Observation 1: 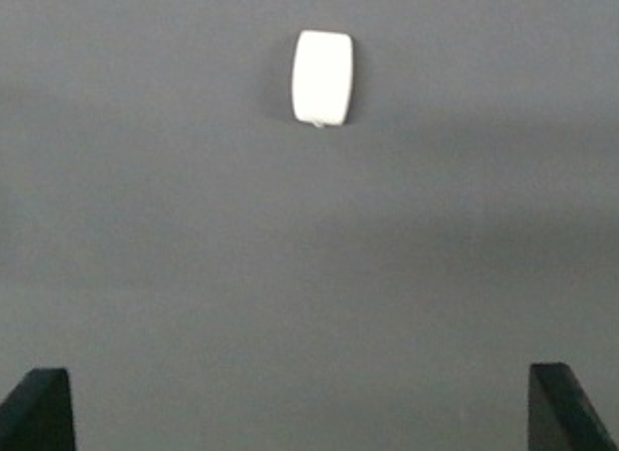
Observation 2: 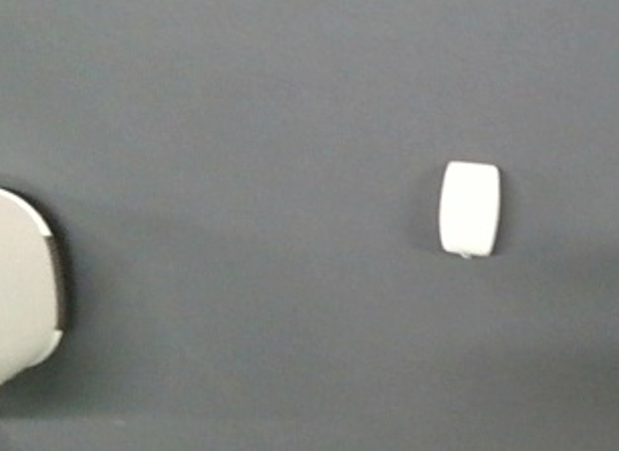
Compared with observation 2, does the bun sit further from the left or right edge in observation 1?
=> Right.
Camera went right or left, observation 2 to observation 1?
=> Right.
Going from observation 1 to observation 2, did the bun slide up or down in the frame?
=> Down.
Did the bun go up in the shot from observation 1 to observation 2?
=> No.
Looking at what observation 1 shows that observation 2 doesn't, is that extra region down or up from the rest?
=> Down.
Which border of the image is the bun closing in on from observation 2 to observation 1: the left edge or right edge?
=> Left edge.
